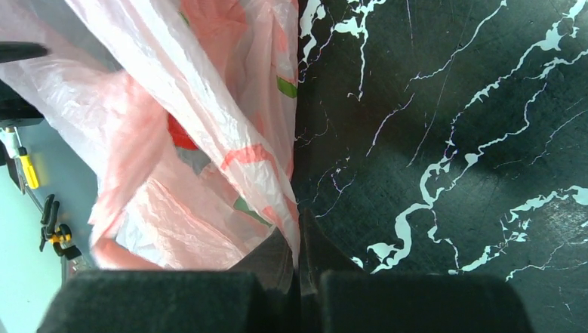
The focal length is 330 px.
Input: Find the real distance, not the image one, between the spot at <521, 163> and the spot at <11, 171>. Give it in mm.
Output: 1119 mm
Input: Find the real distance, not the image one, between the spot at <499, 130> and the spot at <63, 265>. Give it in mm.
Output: 917 mm
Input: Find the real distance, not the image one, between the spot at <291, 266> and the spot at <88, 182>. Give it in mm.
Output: 601 mm
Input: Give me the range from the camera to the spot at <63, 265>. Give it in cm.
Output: 76.9 cm
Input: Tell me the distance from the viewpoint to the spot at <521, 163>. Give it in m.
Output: 0.176 m
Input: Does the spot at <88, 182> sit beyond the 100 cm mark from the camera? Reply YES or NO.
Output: NO
